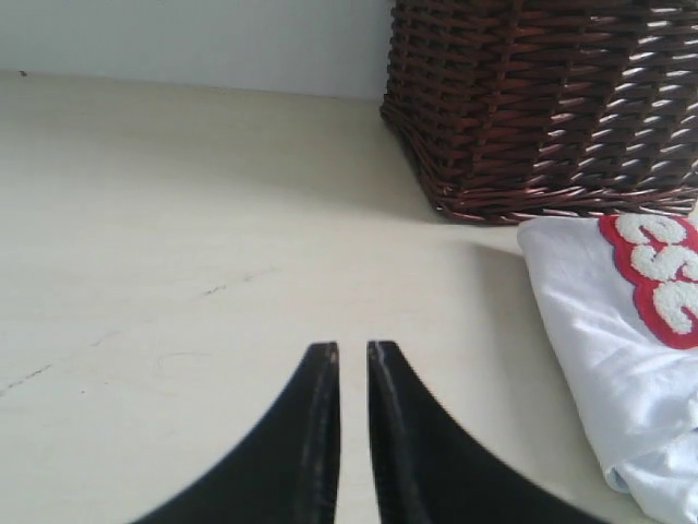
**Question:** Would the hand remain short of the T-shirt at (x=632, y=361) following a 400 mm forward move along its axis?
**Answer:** no

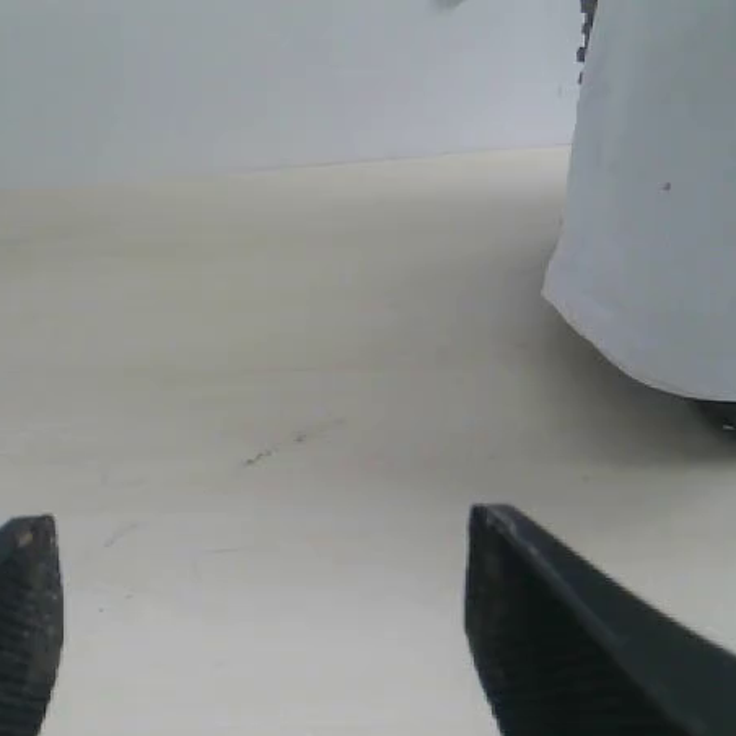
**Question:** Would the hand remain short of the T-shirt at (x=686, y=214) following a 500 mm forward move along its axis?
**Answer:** no

